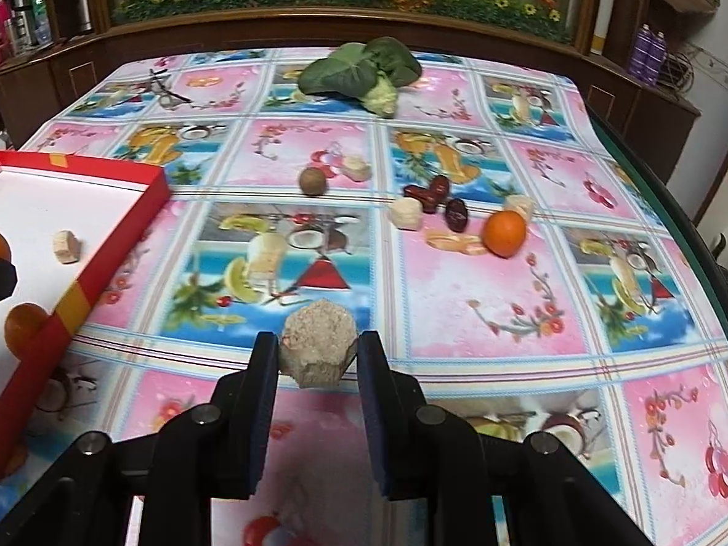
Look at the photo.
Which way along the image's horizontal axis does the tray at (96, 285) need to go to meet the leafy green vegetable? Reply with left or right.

right

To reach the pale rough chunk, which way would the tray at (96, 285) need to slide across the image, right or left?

right

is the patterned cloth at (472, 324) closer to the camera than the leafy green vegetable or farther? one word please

closer

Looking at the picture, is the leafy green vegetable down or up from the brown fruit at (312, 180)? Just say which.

up

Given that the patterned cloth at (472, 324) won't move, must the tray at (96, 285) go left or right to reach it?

right

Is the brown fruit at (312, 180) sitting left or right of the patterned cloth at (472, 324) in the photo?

left

